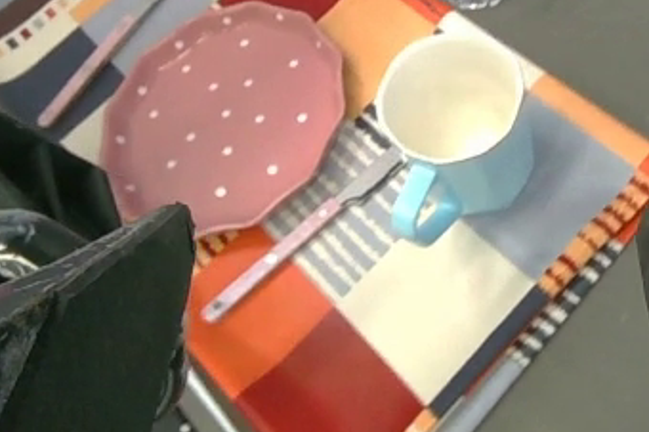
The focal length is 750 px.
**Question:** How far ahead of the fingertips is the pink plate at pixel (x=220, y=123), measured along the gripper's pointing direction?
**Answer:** about 280mm

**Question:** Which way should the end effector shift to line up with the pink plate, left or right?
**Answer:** left

